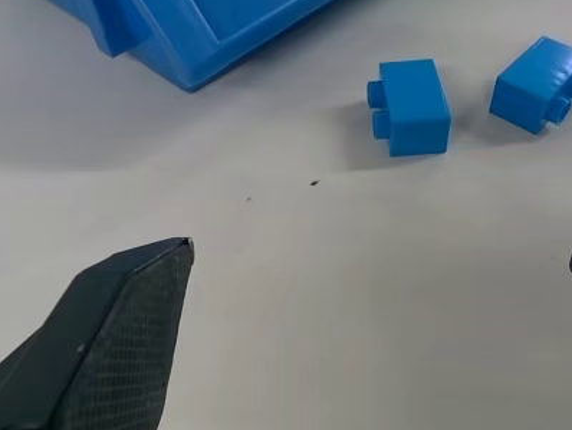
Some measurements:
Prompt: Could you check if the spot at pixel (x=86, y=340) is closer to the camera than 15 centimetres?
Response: yes

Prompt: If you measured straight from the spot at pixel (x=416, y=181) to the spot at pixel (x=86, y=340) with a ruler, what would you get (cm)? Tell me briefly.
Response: Close to 13.1 centimetres.

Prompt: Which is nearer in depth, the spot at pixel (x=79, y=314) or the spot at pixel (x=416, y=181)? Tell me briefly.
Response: It's the spot at pixel (x=79, y=314).

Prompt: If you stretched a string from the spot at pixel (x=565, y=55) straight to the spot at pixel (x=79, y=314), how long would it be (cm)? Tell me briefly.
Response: My estimate is 18.1 centimetres.

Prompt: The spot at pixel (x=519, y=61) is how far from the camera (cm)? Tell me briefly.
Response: The camera is 18.8 centimetres from the spot at pixel (x=519, y=61).

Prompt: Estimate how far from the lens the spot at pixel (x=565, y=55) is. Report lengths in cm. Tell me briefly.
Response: It's roughly 18.7 centimetres from the lens.

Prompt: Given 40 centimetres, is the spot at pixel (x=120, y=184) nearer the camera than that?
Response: yes

